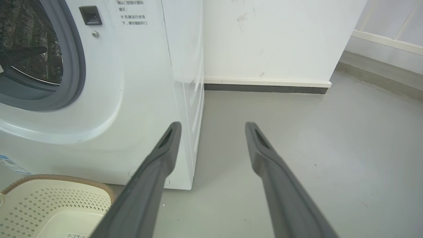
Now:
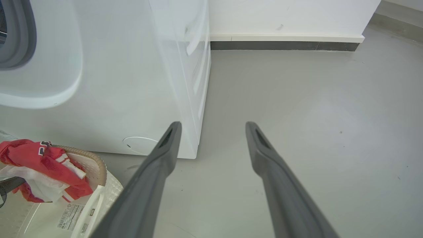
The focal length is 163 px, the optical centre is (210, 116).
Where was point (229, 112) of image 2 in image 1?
[220, 146]
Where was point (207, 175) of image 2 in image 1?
[201, 205]
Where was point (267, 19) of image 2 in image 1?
[251, 68]
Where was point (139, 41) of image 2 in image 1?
[162, 102]
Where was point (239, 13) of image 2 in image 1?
[228, 62]
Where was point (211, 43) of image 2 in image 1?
[205, 84]
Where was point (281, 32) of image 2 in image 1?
[263, 78]
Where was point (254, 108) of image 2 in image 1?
[242, 142]
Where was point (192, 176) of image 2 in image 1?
[187, 206]
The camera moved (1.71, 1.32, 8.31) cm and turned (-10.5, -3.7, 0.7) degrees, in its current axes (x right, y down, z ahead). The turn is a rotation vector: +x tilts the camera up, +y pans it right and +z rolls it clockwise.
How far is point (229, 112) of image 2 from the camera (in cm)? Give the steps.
Match in image 1: (220, 146)
Lens distortion: small
With the camera's turn undone = (220, 146) rotated by (10.5, 3.7, -0.7) degrees = (231, 116)
Shift in y = 116 - 112 = 4 px, too small to triangulate
Estimated depth ≈ 57.6 cm
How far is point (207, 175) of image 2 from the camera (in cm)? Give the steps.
Match in image 1: (201, 205)
Lens distortion: small
With the camera's turn undone = (201, 205) rotated by (10.5, 3.7, -0.7) degrees = (213, 169)
Shift in x = 213 - 207 = 6 px, too small to triangulate
Estimated depth ≈ 44.4 cm
